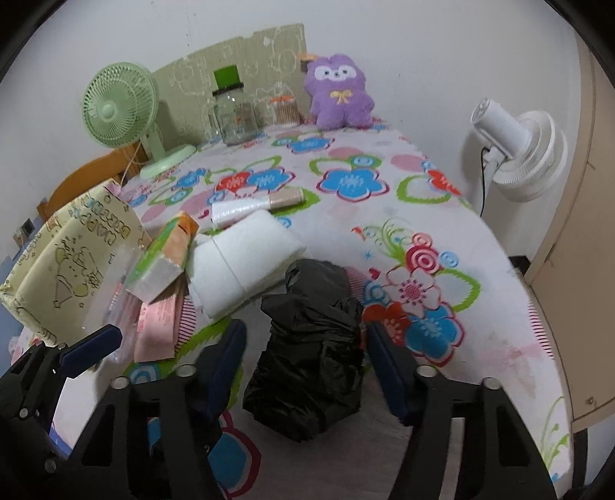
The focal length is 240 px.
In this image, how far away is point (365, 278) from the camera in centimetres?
15.8

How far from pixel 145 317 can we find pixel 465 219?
0.290m

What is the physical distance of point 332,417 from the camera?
0.081 metres

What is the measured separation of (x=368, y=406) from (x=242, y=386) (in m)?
0.069

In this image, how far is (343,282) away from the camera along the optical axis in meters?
0.136

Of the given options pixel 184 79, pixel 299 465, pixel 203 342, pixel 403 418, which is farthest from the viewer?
pixel 184 79

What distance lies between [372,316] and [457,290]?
6.5 cm

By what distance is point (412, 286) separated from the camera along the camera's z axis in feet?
0.482

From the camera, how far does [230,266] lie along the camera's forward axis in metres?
0.158

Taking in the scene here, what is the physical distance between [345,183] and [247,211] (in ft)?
0.372

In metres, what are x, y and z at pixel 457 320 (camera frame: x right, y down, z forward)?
(0.093, 0.042, 0.122)

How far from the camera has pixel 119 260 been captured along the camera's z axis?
16.7cm

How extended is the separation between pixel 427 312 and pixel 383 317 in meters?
0.030

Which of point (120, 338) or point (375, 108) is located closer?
point (120, 338)

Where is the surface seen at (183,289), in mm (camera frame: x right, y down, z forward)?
(-100, 31, 172)

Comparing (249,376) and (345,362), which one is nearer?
(345,362)

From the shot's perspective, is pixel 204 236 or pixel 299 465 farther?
pixel 204 236

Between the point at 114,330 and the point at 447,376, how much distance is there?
0.208 m

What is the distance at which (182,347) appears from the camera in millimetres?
136

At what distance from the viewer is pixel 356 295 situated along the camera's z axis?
0.490ft

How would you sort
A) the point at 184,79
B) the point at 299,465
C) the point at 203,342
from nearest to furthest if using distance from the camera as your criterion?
the point at 299,465 < the point at 203,342 < the point at 184,79

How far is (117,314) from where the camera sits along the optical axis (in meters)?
0.134

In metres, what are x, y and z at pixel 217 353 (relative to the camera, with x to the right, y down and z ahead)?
(-0.036, 0.041, 0.083)
